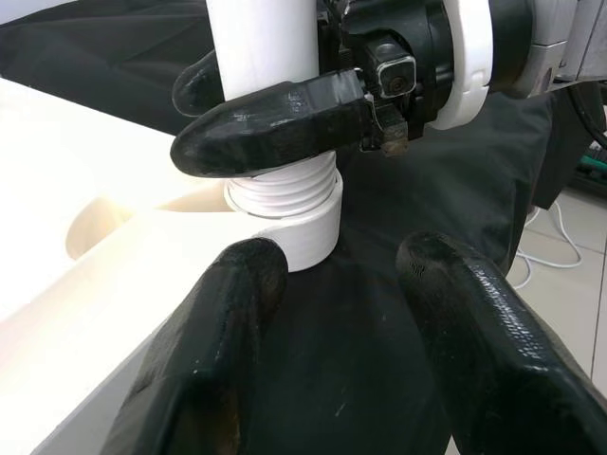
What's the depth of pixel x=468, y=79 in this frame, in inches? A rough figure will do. 5 inches
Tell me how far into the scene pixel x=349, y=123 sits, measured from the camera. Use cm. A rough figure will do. 12 centimetres
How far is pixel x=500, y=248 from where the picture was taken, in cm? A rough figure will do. 21 centimetres
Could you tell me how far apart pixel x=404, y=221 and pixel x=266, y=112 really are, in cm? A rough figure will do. 12 centimetres
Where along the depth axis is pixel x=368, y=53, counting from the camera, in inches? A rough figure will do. 5 inches
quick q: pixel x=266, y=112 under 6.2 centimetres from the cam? No
